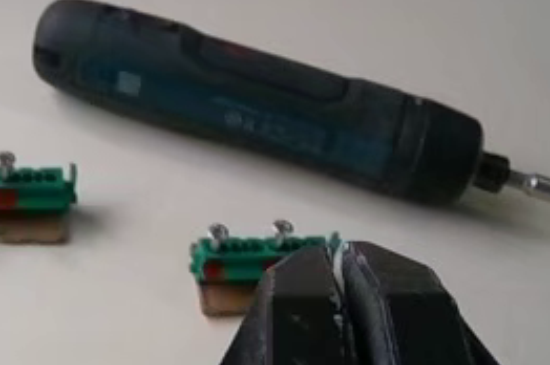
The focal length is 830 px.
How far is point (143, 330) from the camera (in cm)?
25.6
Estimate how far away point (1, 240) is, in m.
0.265
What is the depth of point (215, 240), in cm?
25.7
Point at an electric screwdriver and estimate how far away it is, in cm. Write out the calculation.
Position in the image: (280, 103)
Edges: (313, 170), (342, 75)
Span in the image = √((342 - 313)² + (170 - 75)²) = 99 px
Actual span ≈ 3.7 cm
Depth = focal length × actual span / span in the image = 830 × 3.7 / 99 = 31.0 cm
